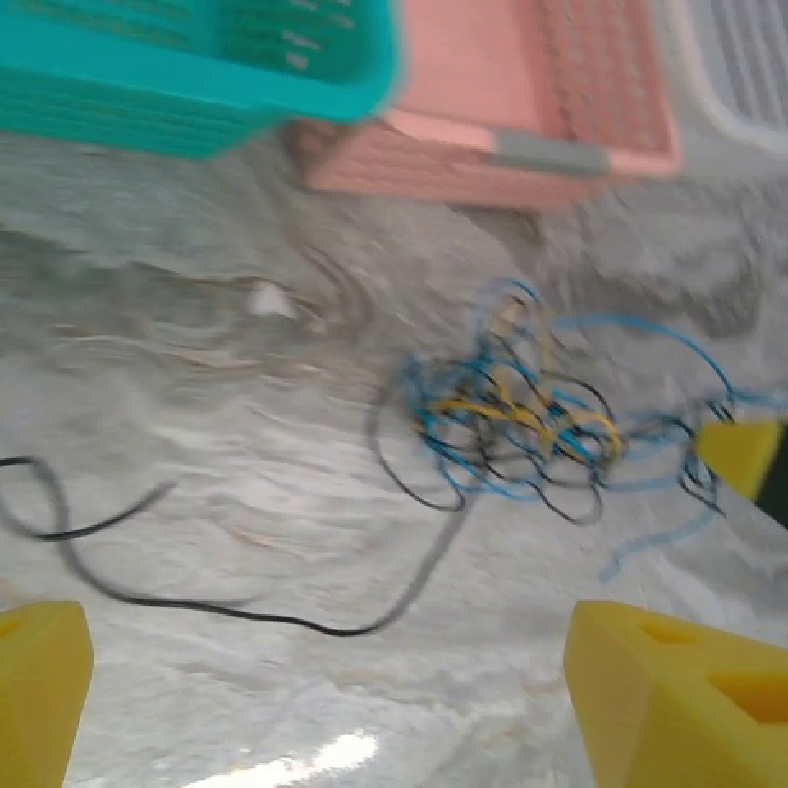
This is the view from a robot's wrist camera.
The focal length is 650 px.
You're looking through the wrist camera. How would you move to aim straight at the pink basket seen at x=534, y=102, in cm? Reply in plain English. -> 13.8 centimeters right and 6.4 centimeters up.
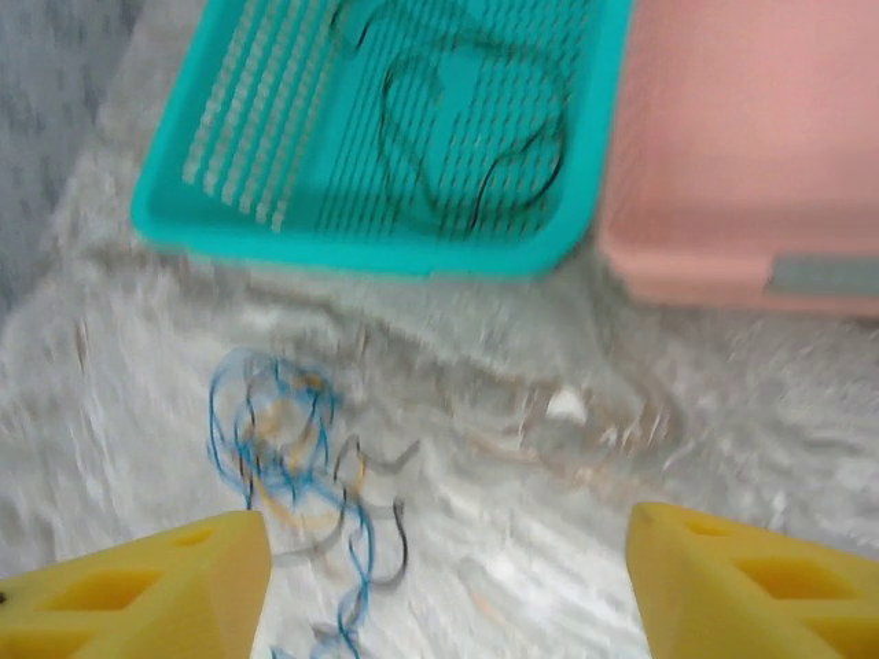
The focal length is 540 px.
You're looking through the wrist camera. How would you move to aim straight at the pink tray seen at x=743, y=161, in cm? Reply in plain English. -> 16.3 centimeters right and 3.2 centimeters up.
